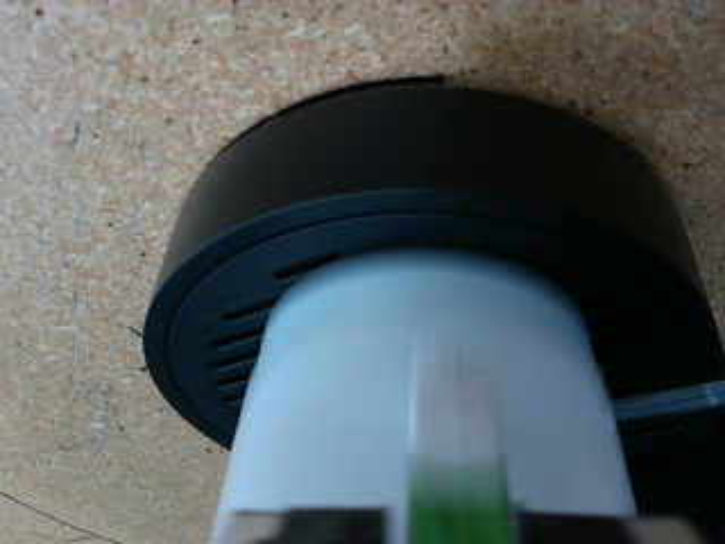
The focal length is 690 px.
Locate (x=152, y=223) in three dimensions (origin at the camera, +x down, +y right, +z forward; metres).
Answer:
(-0.011, -0.051, 0.159)

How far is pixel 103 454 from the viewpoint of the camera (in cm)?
25.7

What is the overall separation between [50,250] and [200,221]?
0.063 meters

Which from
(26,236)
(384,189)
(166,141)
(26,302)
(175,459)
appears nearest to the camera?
(384,189)

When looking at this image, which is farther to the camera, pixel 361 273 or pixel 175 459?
pixel 175 459

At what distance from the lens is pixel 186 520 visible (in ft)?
1.003

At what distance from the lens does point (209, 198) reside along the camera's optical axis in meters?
0.129

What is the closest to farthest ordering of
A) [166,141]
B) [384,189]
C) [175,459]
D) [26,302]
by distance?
[384,189], [166,141], [26,302], [175,459]

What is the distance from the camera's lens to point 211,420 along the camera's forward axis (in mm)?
167

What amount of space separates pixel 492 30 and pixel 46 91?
0.084 m

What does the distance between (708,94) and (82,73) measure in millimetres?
114

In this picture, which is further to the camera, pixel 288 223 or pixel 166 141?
pixel 166 141

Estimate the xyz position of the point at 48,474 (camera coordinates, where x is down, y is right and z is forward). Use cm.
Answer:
(8.0, -12.8, 27.5)

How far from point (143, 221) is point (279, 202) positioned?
5.9 centimetres

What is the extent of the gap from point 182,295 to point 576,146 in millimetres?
76

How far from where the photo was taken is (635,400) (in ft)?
0.493

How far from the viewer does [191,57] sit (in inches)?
4.92

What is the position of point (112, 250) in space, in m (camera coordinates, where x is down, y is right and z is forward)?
(-0.005, -0.063, 0.167)

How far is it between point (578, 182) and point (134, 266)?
110mm

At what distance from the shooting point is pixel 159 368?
0.149 meters

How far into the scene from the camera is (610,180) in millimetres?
119

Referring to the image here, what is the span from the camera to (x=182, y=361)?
147 millimetres

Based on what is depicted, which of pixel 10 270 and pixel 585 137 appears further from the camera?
pixel 10 270
